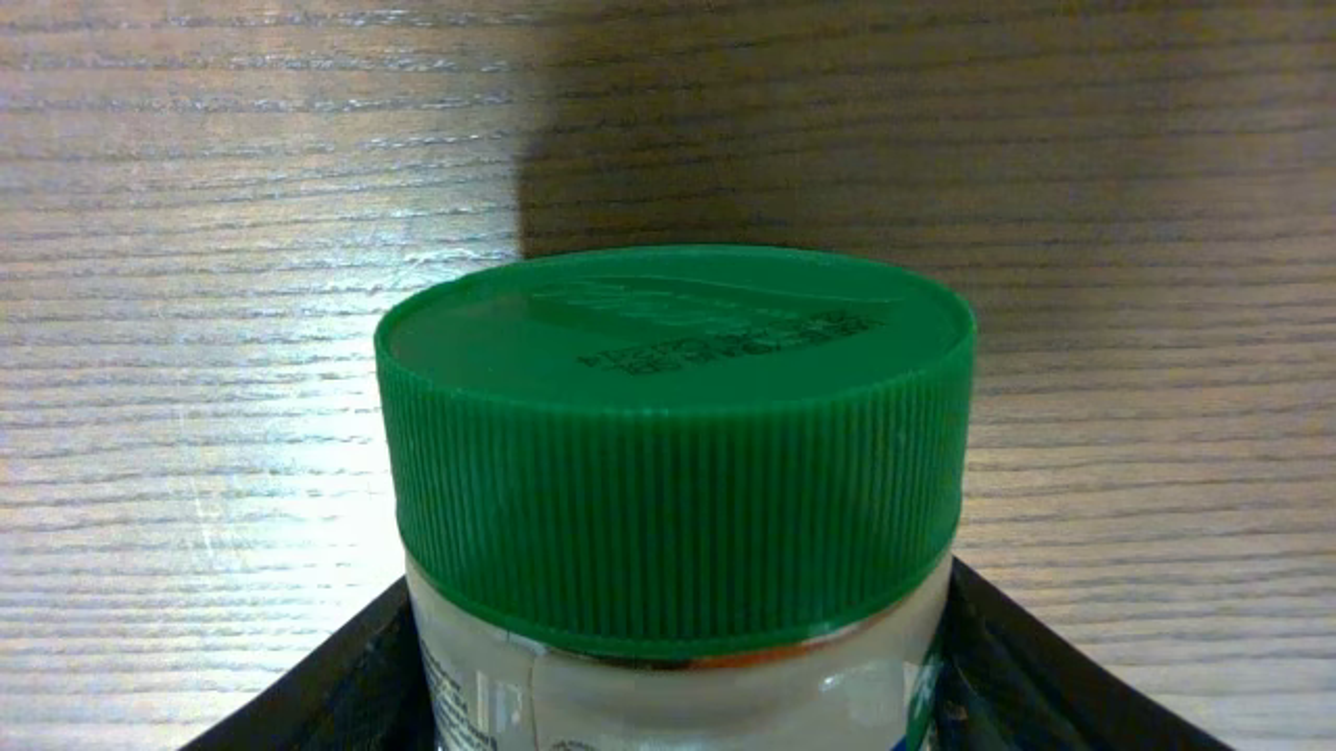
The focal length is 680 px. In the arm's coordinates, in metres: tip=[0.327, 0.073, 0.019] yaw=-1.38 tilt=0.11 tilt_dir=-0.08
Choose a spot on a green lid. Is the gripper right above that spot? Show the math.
Green lid: pixel (679, 409)
Where the gripper would land: (656, 504)
Gap right in the image: about 0.001 m
Gap up in the image: about 0.042 m
Image right, in the arm's axes = (cos(yaw), sin(yaw)) = (cos(-1.38), sin(-1.38)) = (0.190, -0.982)
Image up, in the arm's axes = (-sin(yaw), cos(yaw)) = (0.982, 0.190)
Move = gap right * image right + gap up * image up = 0.001 * (0.190, -0.982) + 0.042 * (0.982, 0.190) = (0.041, 0.007) m
Goal = tip + move = (0.327, 0.073) + (0.041, 0.007) = (0.368, 0.080) m
Length of the move = sqrt(0.041^2 + 0.007^2) = 0.042 m
Lined up (within 0.02 m)? 0.042 >= 0.02, so no
